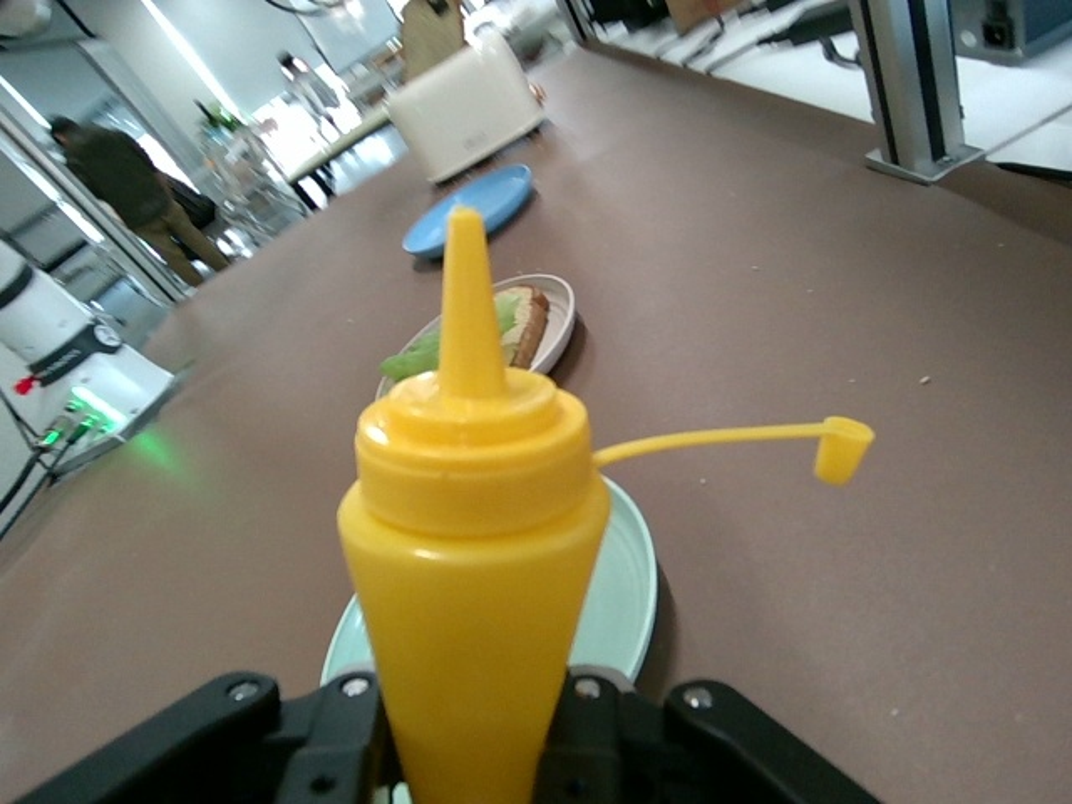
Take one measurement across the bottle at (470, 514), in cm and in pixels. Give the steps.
True size ≈ 3.8 cm
Edge pixels: (355, 482), (597, 549)
Size in the image = √((597 − 355)² + (549 − 482)²) = 251 px
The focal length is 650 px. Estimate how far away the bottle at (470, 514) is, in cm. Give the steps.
Distance = focal length × true size ÷ size in the image = 650 × 3.8 ÷ 251 = 9.8 cm
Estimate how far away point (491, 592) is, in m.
0.09
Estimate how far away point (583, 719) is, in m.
0.11
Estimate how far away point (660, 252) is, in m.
0.57
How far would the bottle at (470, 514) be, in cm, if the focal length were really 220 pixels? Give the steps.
Distance = focal length × true size ÷ size in the image = 220 × 3.8 ÷ 251 = 3.3 cm
